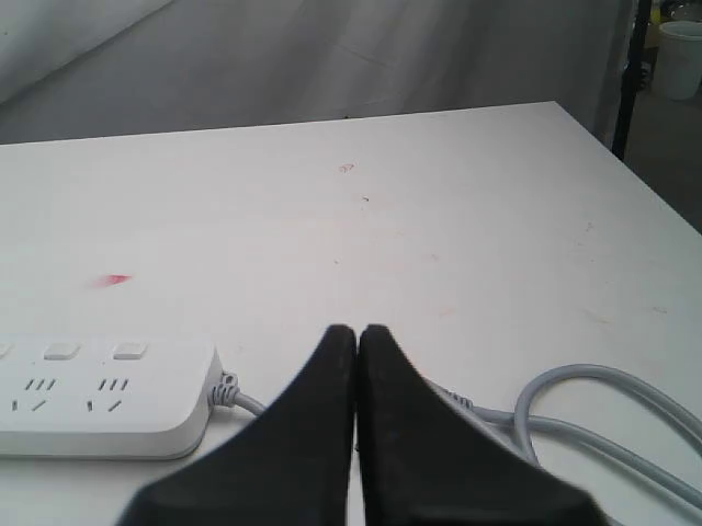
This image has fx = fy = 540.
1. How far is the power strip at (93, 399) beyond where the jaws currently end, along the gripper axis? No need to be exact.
15 cm
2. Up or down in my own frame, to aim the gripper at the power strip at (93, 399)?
down
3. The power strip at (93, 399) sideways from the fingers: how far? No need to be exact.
left: 14 cm
